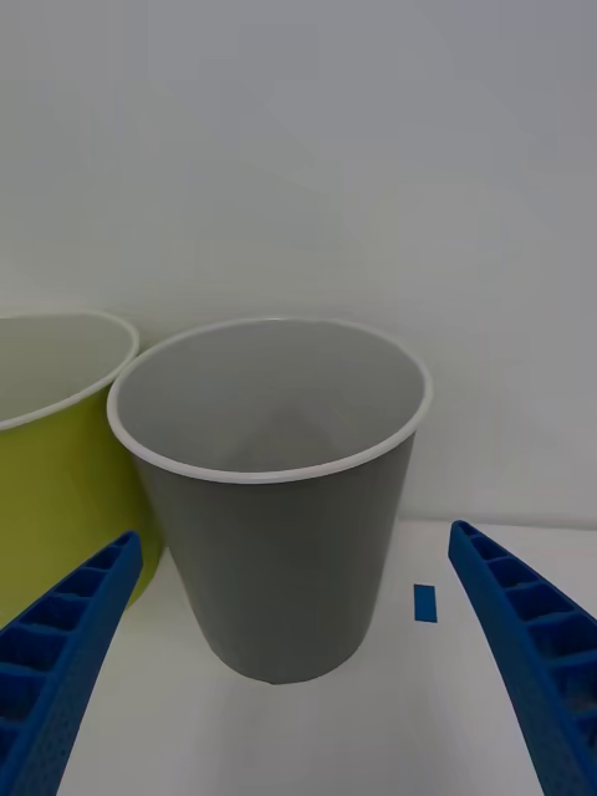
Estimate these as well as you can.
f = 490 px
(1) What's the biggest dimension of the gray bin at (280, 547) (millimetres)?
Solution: 262 mm
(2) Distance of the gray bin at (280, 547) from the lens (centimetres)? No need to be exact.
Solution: 28 cm
